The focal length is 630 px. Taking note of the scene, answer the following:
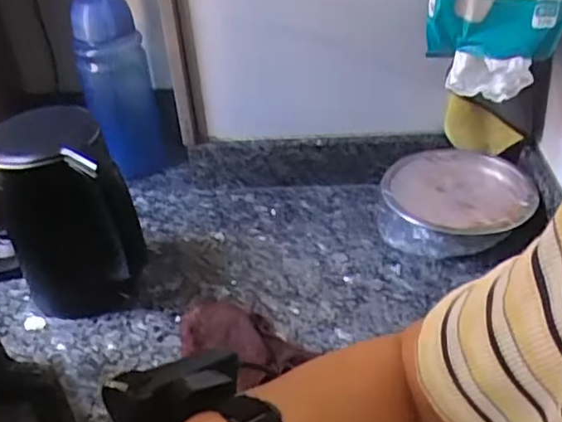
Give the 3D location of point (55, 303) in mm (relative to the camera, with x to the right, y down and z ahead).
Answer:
(-277, 113, 765)

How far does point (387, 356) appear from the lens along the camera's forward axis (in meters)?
0.381

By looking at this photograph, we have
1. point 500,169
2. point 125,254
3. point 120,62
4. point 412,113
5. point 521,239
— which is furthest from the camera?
point 412,113

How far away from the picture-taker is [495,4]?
66.0cm

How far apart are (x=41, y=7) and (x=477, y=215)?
722mm

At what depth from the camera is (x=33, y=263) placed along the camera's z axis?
736mm

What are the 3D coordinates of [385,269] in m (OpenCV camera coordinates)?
(0.132, 0.074, 0.805)

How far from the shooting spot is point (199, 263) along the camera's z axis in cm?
83.8

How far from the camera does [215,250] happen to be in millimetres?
861

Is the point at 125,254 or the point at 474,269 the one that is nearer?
the point at 125,254

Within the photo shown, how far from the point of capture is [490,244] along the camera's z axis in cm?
77.5

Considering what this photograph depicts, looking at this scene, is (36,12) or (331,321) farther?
(36,12)

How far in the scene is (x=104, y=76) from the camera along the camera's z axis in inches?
35.40

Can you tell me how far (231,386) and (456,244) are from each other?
49.5 cm

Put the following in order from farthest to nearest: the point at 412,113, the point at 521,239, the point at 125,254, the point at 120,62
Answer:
the point at 412,113 → the point at 120,62 → the point at 521,239 → the point at 125,254

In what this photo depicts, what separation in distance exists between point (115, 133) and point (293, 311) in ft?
1.332

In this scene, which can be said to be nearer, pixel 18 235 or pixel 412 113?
pixel 18 235

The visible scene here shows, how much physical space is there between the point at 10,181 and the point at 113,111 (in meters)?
0.296

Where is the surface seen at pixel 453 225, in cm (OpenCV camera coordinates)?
(20.9, 1.7, 76.7)

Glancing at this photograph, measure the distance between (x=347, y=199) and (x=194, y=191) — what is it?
0.234 meters

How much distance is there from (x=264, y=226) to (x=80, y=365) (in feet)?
1.022

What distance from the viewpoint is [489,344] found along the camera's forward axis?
0.298m

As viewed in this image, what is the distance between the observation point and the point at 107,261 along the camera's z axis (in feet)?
2.352
